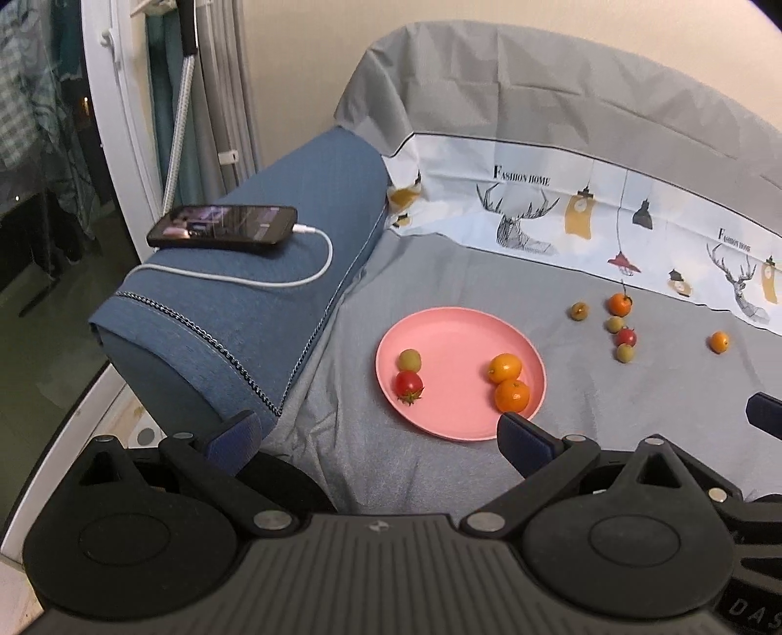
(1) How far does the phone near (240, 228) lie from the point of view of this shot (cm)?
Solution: It's about 34.1 cm away.
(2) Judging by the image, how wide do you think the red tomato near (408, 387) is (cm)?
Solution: Approximately 3.1 cm.
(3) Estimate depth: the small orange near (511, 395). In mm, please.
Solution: Roughly 366 mm from the viewpoint.
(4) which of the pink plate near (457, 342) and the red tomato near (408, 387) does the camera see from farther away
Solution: The more distant is the pink plate.
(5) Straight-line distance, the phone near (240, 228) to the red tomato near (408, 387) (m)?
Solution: roughly 0.241 m
